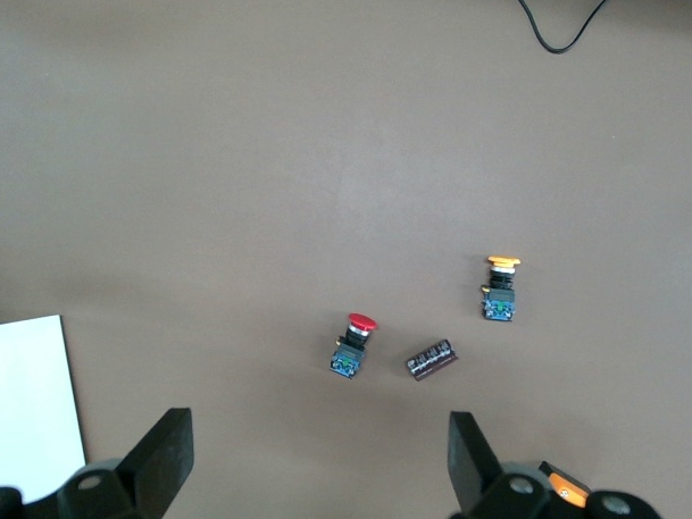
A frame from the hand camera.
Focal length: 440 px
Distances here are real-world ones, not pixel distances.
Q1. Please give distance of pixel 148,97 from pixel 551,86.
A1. Around 53.8 centimetres, point to point.

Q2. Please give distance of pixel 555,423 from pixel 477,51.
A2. Around 49.5 centimetres, point to point.

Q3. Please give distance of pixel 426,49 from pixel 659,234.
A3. Around 38.1 centimetres, point to point.

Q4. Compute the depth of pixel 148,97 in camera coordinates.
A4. Somewhere near 60.9 centimetres.

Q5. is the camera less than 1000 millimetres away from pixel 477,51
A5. Yes

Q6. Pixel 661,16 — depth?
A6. The camera is 53.9 centimetres from pixel 661,16.

